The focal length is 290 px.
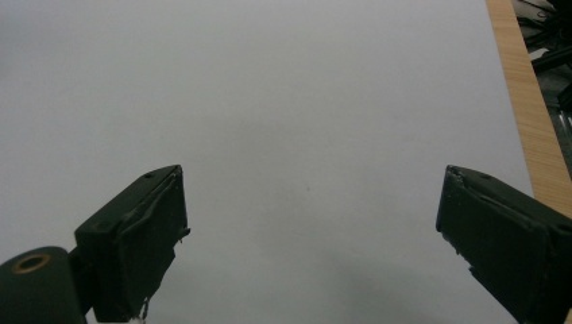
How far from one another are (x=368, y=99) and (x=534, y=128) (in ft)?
0.38

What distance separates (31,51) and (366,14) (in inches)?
10.42

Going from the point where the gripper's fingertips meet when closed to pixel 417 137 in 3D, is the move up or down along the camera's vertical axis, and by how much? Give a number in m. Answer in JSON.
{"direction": "up", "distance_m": 0.021}

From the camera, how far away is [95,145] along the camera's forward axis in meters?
0.17

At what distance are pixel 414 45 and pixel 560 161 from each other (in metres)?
0.12

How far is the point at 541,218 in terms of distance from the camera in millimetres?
63

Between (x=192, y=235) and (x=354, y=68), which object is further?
(x=354, y=68)

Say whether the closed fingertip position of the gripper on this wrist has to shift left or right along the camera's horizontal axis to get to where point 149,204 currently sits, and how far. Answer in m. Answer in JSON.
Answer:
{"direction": "left", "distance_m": 0.043}

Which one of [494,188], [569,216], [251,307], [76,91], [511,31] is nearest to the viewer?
[494,188]

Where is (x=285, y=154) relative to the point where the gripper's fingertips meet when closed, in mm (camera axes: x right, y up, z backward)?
(-9, 11, -53)

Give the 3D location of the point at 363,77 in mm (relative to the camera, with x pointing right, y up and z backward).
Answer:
(54, 58, -204)

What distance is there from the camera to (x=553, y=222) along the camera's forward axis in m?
0.06

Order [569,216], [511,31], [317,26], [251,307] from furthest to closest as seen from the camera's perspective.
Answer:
[511,31], [317,26], [569,216], [251,307]

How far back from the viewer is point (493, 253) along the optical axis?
2.84 inches

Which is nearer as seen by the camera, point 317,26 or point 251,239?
point 251,239

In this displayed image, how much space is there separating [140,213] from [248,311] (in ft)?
0.24

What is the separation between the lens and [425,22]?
0.24 m

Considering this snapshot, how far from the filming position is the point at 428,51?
22.2 centimetres

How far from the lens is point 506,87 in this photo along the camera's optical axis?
203 millimetres

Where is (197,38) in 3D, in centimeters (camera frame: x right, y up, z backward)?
(-6.9, 9.6, -22.8)

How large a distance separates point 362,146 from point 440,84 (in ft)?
0.27

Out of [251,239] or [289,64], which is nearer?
[251,239]

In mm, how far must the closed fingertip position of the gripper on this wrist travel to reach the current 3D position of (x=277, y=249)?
43

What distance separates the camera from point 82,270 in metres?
0.06

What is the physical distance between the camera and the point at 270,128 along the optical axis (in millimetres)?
176

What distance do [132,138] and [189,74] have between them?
0.201 ft

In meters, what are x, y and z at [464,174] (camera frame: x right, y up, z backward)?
(0.052, -0.004, -0.085)
